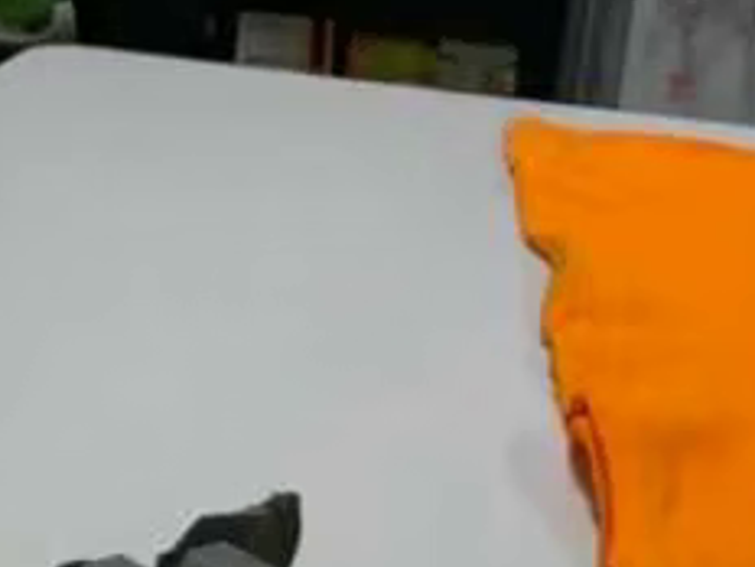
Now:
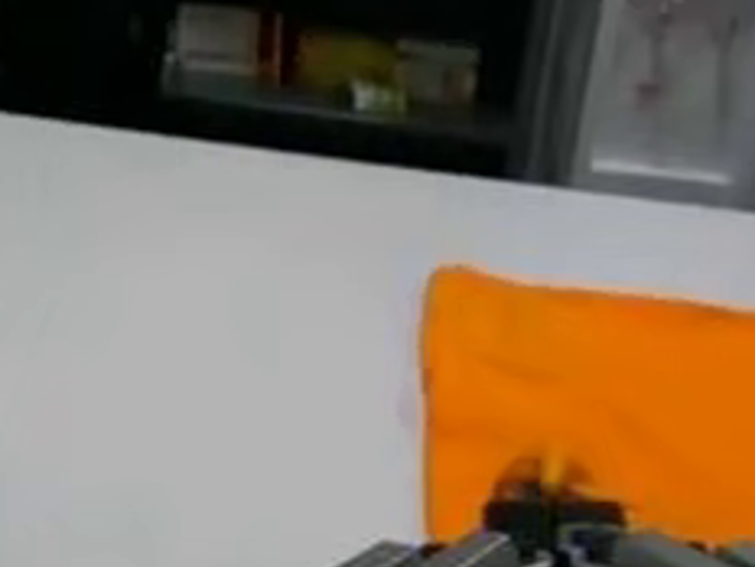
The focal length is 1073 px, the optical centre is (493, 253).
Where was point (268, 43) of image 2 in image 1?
[320, 49]
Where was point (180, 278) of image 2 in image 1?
[309, 158]
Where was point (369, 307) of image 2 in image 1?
[461, 178]
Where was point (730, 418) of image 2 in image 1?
out of view
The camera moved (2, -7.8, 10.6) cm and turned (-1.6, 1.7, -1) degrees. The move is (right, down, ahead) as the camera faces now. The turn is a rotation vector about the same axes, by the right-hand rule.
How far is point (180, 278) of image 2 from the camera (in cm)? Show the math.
Match in image 1: (309, 158)
Lens distortion: small
With the camera's turn undone = (309, 158) rotated by (1.6, -1.7, 1) degrees = (277, 124)
Shift in y = 124 - 278 = -154 px
Pixels from centre = 124 - 253 = -129 px
Depth = (focal length * move down - pixels from centre * move ahead) / shift = (1073 * (-7.8) - (-129) * 10.6) / (-154) = (-8369.4 - (-1367.4)) / (-154) = -7002 / (-154) = 45.5 cm
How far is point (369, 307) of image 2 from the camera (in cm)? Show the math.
Match in image 1: (461, 178)
Lens distortion: small
With the camera's turn undone = (461, 178) rotated by (1.6, -1.7, 1) degrees = (431, 147)
Shift in y = 147 - 307 = -160 px
Pixels from centre = 147 - 253 = -106 px
Depth = (focal length * move down - pixels from centre * move ahead) / shift = (1073 * (-7.8) - (-106) * 10.6) / (-160) = (-8369.4 - (-1123.6)) / (-160) = -7245.8 / (-160) = 45.3 cm
